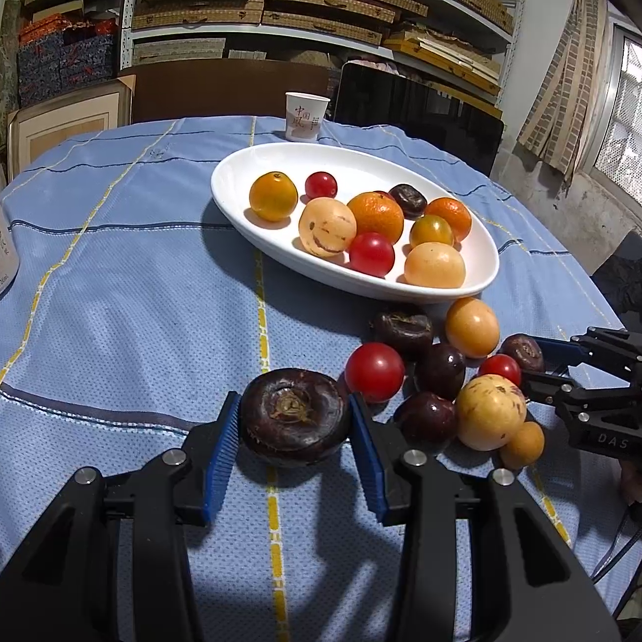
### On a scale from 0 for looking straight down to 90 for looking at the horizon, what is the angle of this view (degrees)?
43

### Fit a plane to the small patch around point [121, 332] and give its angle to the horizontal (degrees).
0

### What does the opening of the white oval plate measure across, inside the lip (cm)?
25

